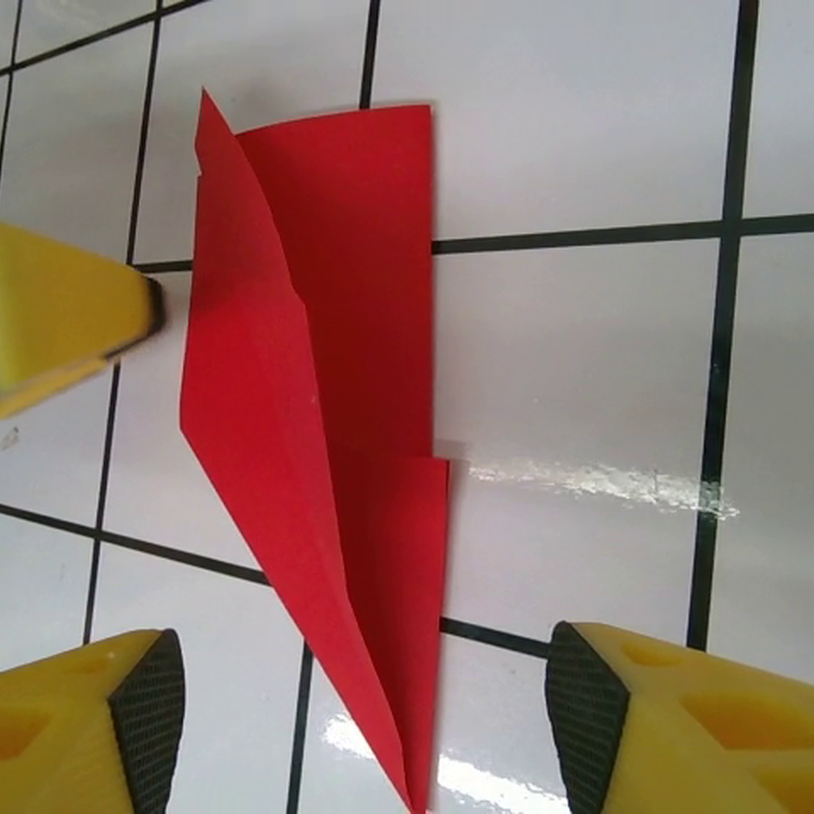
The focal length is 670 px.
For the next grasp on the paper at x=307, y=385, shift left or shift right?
left

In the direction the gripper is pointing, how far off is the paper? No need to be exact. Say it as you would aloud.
ten centimetres

